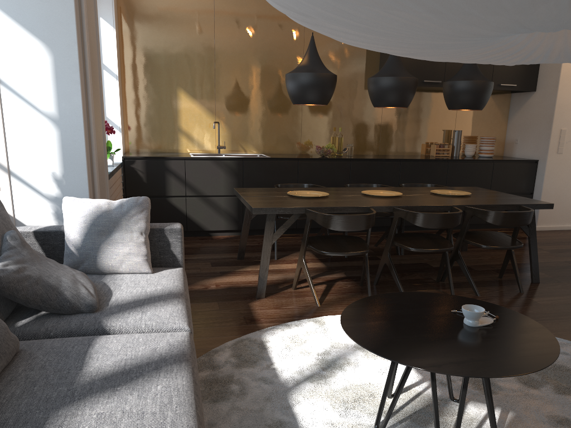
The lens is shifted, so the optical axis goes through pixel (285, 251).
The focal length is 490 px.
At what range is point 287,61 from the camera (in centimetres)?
596

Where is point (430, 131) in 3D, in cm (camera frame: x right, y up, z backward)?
(194, 160, -660)

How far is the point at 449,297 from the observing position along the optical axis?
2.37 metres

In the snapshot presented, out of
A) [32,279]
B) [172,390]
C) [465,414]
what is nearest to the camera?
[172,390]

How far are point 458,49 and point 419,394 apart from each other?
168cm

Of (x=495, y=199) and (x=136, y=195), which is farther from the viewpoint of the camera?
(x=136, y=195)

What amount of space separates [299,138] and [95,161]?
11.2 feet

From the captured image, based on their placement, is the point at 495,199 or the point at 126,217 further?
the point at 495,199

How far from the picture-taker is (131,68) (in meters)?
5.59

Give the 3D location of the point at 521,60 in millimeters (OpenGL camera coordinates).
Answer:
(642, 520, -1344)

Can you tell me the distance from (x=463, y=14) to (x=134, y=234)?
2.23 m

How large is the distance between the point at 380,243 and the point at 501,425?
3.40 meters

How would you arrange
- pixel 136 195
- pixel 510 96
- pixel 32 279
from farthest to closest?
pixel 510 96 > pixel 136 195 > pixel 32 279

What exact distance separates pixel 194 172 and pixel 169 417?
418cm

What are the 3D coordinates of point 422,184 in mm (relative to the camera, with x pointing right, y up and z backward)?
(1472, 720, -5304)

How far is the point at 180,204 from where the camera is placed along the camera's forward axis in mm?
5402

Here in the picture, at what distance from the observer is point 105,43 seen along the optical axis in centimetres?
505

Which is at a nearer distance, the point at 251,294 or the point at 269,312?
the point at 269,312

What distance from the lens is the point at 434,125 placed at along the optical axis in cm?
659

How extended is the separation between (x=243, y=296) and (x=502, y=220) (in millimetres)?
2007

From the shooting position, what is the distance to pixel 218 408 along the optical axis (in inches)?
87.5

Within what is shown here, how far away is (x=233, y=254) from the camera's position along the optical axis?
190 inches

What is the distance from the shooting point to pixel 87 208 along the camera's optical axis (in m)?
2.72
